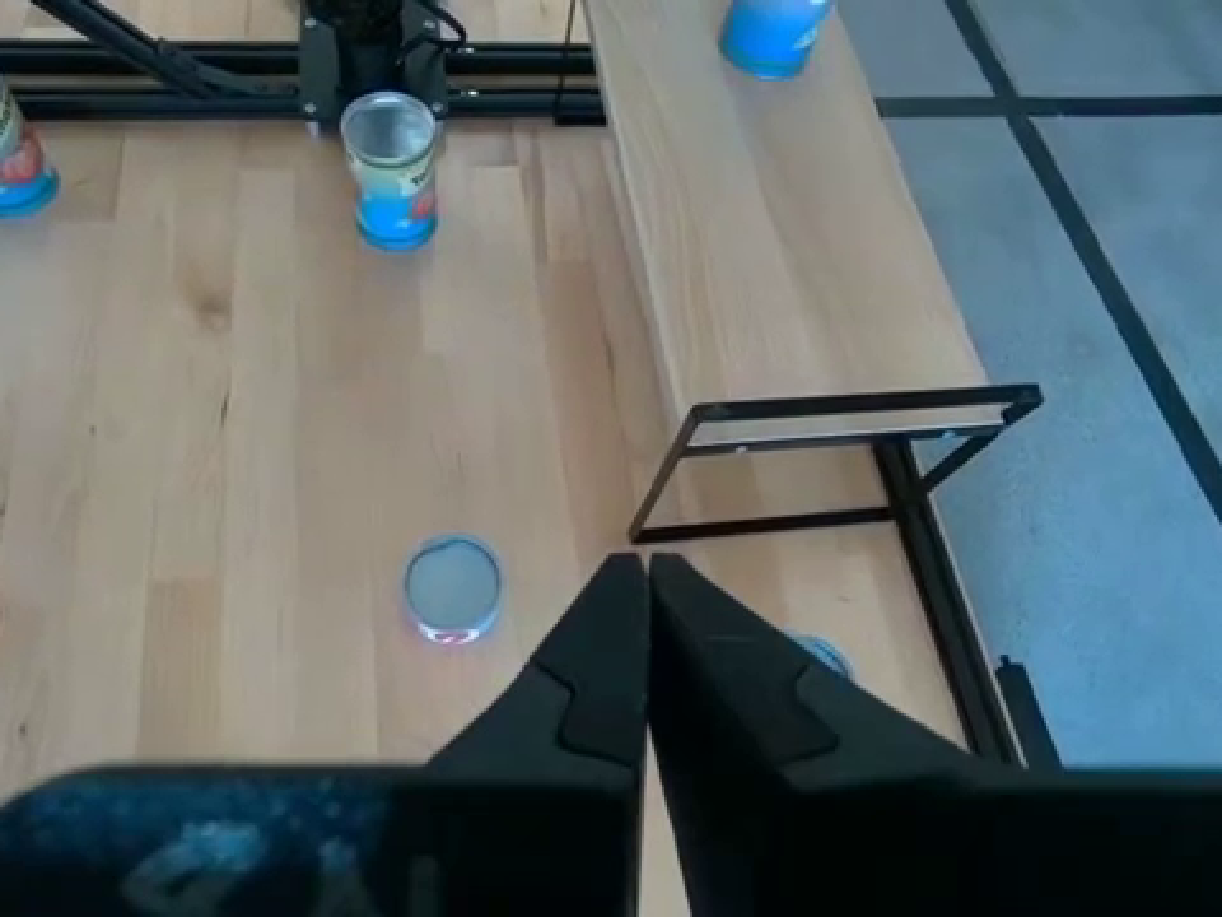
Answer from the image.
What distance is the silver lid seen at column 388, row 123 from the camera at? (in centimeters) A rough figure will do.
~60cm

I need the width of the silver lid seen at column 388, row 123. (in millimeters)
~69mm

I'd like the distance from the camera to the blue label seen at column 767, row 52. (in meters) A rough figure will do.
~0.58m

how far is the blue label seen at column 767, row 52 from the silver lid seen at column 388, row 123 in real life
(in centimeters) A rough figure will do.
~28cm

